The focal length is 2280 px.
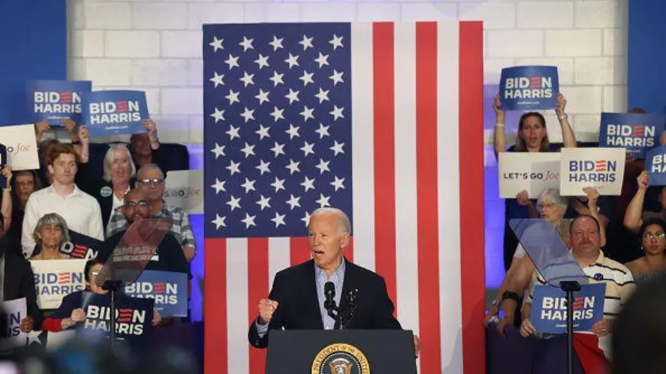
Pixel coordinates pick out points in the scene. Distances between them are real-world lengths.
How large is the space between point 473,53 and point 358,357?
7010mm

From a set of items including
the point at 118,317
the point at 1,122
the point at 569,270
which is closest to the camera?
the point at 569,270

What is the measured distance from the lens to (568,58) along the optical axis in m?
17.2

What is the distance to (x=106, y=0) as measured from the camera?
1717 centimetres

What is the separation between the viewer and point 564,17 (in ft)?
56.7

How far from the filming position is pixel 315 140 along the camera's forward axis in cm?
1504

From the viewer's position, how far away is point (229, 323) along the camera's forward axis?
48.9ft

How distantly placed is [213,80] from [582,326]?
3.61m

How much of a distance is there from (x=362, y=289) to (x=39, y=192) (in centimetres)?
545

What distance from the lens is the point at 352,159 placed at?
1507 cm

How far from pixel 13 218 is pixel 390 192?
8.35ft

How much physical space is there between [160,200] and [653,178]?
3.28 metres

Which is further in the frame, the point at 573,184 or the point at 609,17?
the point at 609,17

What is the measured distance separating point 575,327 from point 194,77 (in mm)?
5124

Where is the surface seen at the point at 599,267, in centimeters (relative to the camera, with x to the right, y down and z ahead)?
(159, 48, 1362)

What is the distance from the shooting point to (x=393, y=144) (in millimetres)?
15078

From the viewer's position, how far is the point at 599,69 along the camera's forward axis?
17203 millimetres

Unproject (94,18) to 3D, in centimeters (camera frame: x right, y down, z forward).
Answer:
(-179, -127, 1716)

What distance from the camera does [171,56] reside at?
17.1 m

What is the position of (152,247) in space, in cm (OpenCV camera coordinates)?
(-96, 32, 1215)

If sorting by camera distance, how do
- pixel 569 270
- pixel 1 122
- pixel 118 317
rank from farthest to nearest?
1. pixel 1 122
2. pixel 118 317
3. pixel 569 270

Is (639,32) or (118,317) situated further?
(639,32)

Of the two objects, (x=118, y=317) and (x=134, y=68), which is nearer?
(x=118, y=317)
